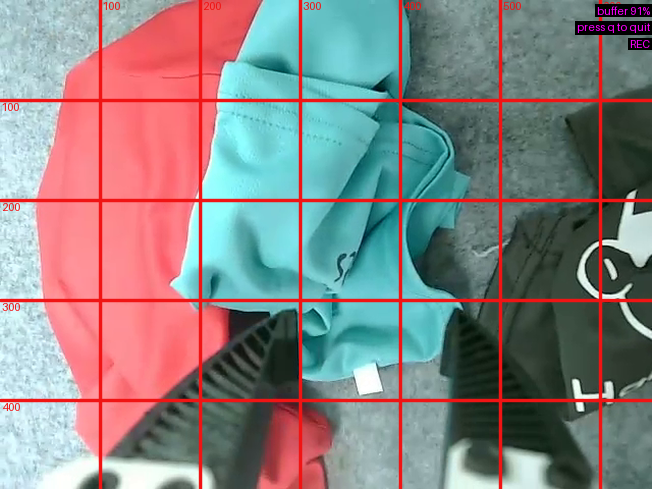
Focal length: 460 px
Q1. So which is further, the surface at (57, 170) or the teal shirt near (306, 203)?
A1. Between the surface at (57, 170) and the teal shirt near (306, 203), the object deeper in the scene is the surface at (57, 170).

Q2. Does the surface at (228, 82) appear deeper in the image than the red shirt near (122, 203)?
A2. no

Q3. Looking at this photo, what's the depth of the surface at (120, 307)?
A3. The surface at (120, 307) has a depth from the camera of 9 inches.

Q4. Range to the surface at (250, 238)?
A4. The image puts the surface at (250, 238) at a depth of 7 inches.

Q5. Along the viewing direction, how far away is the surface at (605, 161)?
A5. Looking through the camera, the surface at (605, 161) is about 9 inches away.

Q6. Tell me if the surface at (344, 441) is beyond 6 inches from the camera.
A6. yes

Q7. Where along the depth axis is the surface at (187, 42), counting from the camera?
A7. The distance from the camera to the surface at (187, 42) is 10 inches.

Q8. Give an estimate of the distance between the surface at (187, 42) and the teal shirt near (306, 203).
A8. The distance of the surface at (187, 42) from the teal shirt near (306, 203) is about 6 inches.

